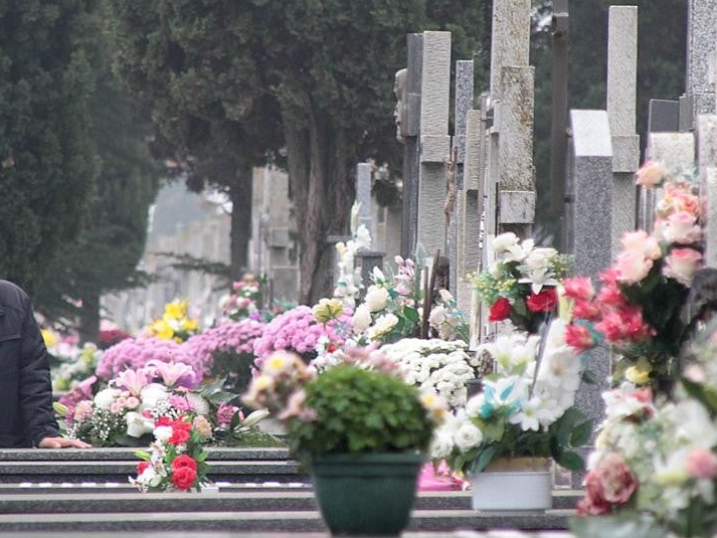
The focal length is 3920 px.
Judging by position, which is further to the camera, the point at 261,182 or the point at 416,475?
the point at 261,182

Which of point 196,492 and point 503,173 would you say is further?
point 503,173

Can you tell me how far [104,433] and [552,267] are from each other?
5070 millimetres

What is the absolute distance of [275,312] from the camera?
34348 millimetres

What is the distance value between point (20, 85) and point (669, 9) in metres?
10.7

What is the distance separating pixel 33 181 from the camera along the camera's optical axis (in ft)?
137

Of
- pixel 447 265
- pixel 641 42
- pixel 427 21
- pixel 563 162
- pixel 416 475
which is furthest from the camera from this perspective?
pixel 641 42

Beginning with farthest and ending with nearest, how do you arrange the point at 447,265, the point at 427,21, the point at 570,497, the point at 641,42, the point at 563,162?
the point at 641,42 > the point at 427,21 > the point at 447,265 > the point at 563,162 > the point at 570,497

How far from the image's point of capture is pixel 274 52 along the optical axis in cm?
4202

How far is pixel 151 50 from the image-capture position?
42.3 m

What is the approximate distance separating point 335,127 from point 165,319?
6.99 meters

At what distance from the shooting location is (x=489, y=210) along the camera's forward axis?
19655 millimetres

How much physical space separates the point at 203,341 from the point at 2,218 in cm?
1110

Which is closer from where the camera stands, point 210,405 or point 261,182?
point 210,405

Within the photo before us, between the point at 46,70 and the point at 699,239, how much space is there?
100 ft

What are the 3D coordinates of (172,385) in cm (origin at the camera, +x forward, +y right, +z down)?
(2282, -108, 68)

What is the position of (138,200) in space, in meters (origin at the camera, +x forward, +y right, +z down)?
(56.59, -3.18, -0.99)

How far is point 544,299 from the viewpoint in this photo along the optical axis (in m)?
15.7

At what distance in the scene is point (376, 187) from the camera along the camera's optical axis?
42182mm

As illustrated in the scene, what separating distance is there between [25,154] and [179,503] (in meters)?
28.2

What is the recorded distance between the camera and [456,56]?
41984 millimetres

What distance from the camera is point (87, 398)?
28414 mm

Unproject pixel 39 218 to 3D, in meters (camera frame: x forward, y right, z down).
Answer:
(41.94, -3.41, -0.54)
